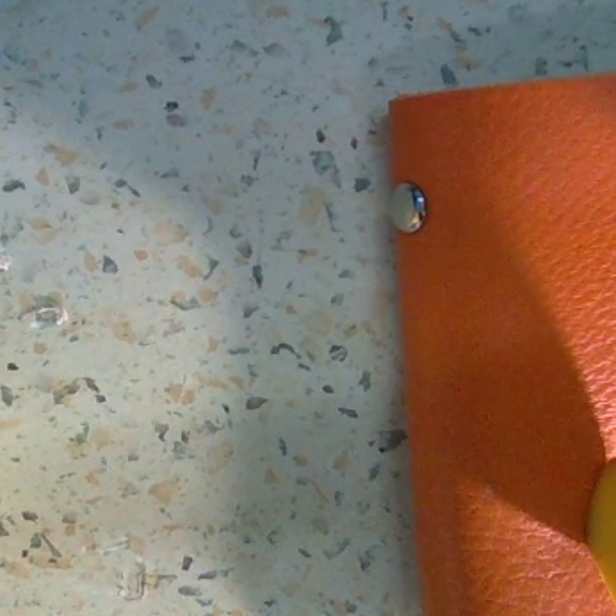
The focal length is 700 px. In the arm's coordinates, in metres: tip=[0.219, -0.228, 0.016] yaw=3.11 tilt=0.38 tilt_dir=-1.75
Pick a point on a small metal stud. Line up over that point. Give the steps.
Small metal stud: at (410, 205)
Going straight down, the gripper lands at: (248, 464)
Gap right in the picture ≈ 0.020 m
Gap up in the picture ≈ 0.038 m
Picture right, in the arm's axes = (cos(yaw), sin(yaw)) = (cos(3.11), sin(3.11)) = (-1.000, 0.032)
Picture up, in the arm's axes = (-sin(yaw), cos(yaw)) = (-0.032, -1.000)
Move = gap right * picture right + gap up * picture up = 0.020 * (-1.000, 0.032) + 0.038 * (-0.032, -1.000) = (-0.021, -0.037) m
New position = tip + move = (0.219, -0.228) + (-0.021, -0.037) = (0.198, -0.265) m
Distance to move = sqrt((-0.021)^2 + (-0.037)^2) = 0.043 m
Lined up already (within 0.02 m)? 0.043 >= 0.02, so no
